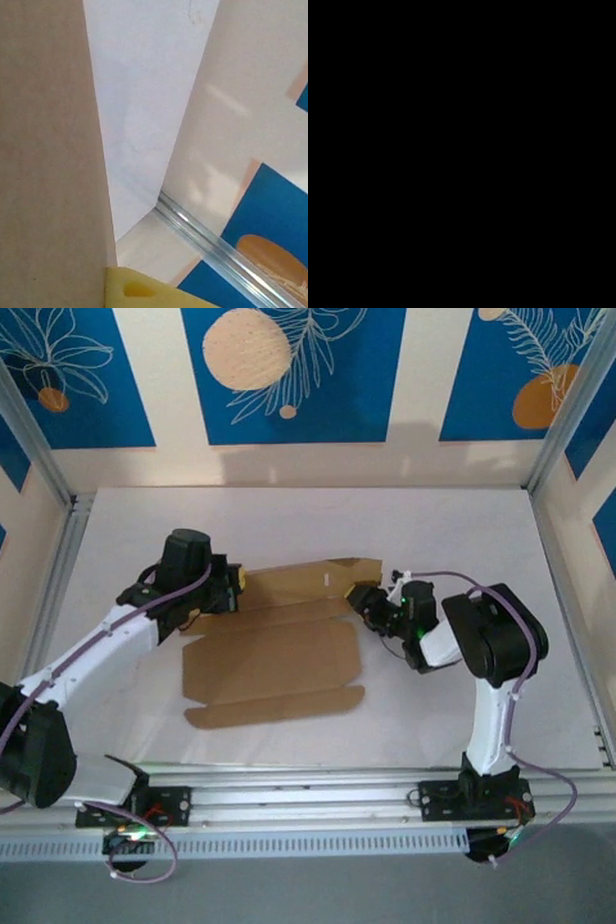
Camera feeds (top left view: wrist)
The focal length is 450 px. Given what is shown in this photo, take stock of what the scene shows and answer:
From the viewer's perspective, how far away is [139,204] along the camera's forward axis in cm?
79.5

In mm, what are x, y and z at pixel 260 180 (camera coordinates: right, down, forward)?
(156, 38, 702)

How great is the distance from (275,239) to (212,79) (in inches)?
11.63

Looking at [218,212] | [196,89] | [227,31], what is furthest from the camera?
[218,212]

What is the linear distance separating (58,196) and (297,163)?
1.942ft

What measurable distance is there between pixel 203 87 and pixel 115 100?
0.222m

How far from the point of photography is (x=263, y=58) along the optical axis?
56.0 cm

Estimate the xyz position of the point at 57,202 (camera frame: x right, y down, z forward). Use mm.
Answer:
(-16, 8, 75)

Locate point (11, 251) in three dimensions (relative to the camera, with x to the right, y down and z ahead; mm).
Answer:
(-19, 13, 59)

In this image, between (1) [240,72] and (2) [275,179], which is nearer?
(1) [240,72]

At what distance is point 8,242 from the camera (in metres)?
0.059

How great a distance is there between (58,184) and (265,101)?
1.809ft

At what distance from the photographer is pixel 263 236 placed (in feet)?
2.559

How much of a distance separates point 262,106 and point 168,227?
38.3cm

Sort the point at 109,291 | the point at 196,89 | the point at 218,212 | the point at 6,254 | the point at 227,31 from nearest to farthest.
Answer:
1. the point at 6,254
2. the point at 109,291
3. the point at 227,31
4. the point at 196,89
5. the point at 218,212

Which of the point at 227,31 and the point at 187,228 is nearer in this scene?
the point at 227,31

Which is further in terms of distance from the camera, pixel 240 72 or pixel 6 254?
pixel 240 72

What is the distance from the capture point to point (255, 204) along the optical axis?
2.436 feet

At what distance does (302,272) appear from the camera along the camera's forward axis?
2.528 ft

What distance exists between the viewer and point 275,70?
559mm

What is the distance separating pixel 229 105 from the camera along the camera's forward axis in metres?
0.646

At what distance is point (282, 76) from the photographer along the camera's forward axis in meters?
0.559

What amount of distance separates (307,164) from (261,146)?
0.066 metres
